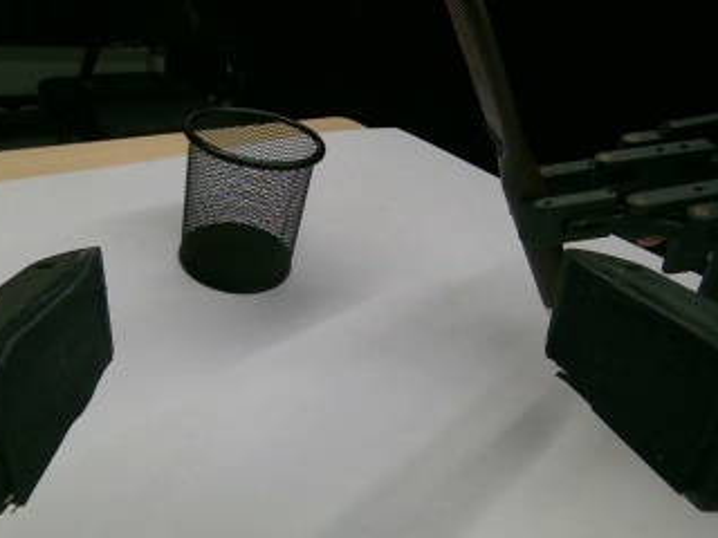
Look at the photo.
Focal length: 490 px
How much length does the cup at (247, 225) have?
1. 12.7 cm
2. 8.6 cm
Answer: 1
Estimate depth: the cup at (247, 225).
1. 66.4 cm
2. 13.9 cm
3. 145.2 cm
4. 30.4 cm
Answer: 4
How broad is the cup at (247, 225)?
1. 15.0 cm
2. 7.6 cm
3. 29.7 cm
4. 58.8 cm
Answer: 2
